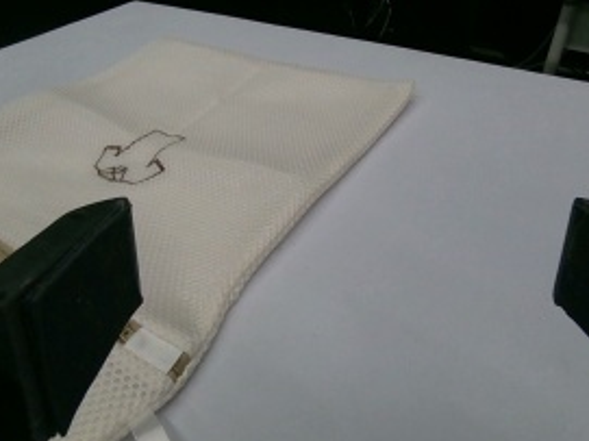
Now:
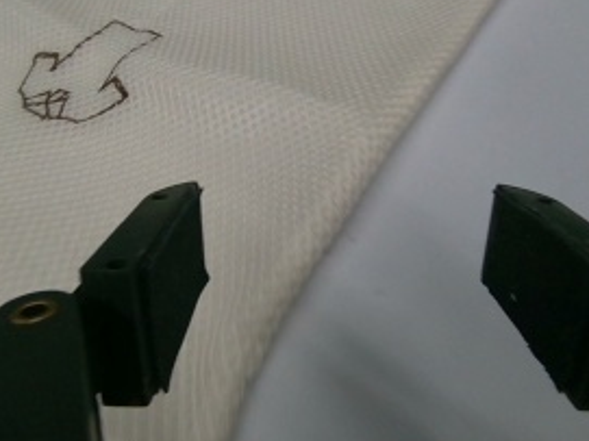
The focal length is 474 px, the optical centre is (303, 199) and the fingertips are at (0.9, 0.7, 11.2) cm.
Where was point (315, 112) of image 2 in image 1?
[276, 178]
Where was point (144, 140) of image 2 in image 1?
[173, 193]
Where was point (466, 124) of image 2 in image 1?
[365, 188]
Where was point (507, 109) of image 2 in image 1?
[392, 181]
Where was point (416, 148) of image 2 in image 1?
[334, 200]
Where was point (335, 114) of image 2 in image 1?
[288, 179]
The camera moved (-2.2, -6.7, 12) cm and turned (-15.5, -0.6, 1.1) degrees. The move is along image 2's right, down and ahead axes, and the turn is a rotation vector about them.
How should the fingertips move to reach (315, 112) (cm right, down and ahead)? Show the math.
Match in image 1: (276, 178)
Lens distortion: small
Corrected for the turn = (276, 178) rotated by (15.5, 0.6, -1.1) degrees = (278, 45)
Parallax in y = 45 - 112 = -67 px
Pixels from centre = 45 - 199 = -154 px
Depth = (focal length * move down - pixels from centre * move ahead) / parallax = (474 * (-6.7) - (-154) * 12) / (-67) = (-3175.8 - (-1848)) / (-67) = -1327.8 / (-67) = 19.8 cm
Right of the camera = (x - centre x) * depth / focal length = (315 - 303) * 19.8 / 474 = 0.5 cm
Down from the camera = (y - centre y) * depth / focal length = (112 - 199) * 19.8 / 474 = -3.6 cm
From the fingertips = (right, down, depth) - fingertips = (0.5, -3.6, 19.8) - (0.9, 0.7, 11.2) = (-0.4, -4.3, 8.6) cm
Is that point where the fingertips would close? no
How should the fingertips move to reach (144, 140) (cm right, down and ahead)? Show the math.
Match in image 1: (173, 193)
Lens distortion: small
Corrected for the turn = (173, 193) rotated by (15.5, 0.6, -1.1) degrees = (172, 64)
Parallax in y = 64 - 140 = -76 px
Pixels from centre = 64 - 199 = -135 px
Depth = (focal length * move down - pixels from centre * move ahead) / parallax = (474 * (-6.7) - (-135) * 12) / (-76) = (-3175.8 - (-1620)) / (-76) = -1555.8 / (-76) = 20.5 cm
Right of the camera = (x - centre x) * depth / focal length = (144 - 303) * 20.5 / 474 = -6.9 cm
Down from the camera = (y - centre y) * depth / focal length = (140 - 199) * 20.5 / 474 = -2.6 cm
From the fingertips = (right, down, depth) - fingertips = (-6.9, -2.6, 20.5) - (0.9, 0.7, 11.2) = (-7.8, -3.3, 9.3) cm
Is that point where the fingertips would close? no
